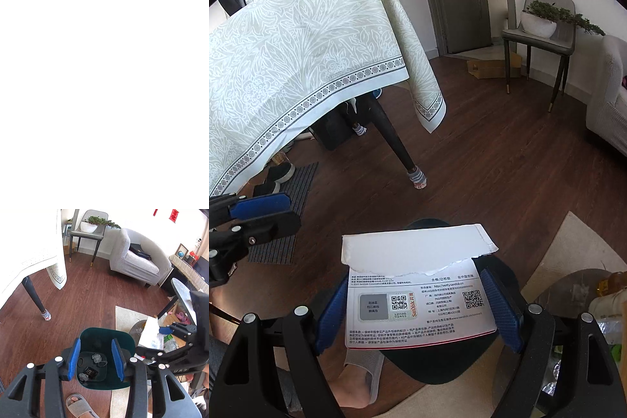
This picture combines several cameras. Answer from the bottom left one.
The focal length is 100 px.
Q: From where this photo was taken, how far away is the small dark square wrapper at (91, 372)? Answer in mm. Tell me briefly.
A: Estimated at 473 millimeters.
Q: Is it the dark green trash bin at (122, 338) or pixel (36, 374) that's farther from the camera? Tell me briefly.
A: The farther one is the dark green trash bin at (122, 338).
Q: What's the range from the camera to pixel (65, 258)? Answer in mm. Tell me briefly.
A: 1185 millimeters, roughly.
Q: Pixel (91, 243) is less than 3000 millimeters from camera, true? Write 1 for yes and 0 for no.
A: 1
